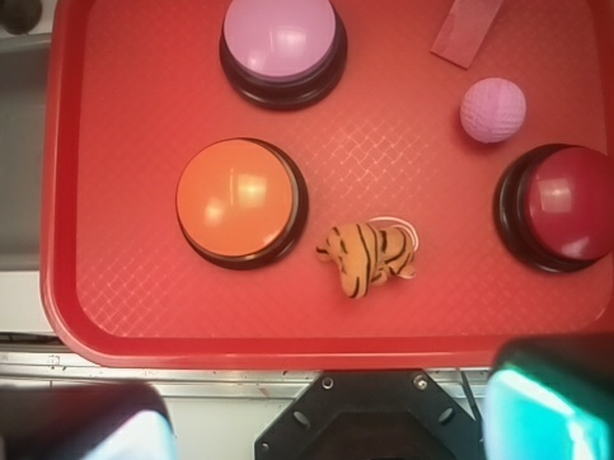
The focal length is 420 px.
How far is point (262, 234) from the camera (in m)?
0.260
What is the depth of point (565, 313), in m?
0.290
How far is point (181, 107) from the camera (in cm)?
29.0
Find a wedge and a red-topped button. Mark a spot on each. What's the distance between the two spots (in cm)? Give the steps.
Wedge: at (473, 15), depth ~ 28.1 cm
Red-topped button: at (573, 201), depth ~ 25.5 cm
Offset across the image ~ 14.2 cm
Depth offset = 28.1 - 25.5 = 2.6 cm
Distance = sqrt(offset across the image**2 + depth offset**2) = sqrt(14.2**2 + 2.6**2) = 14.4 cm
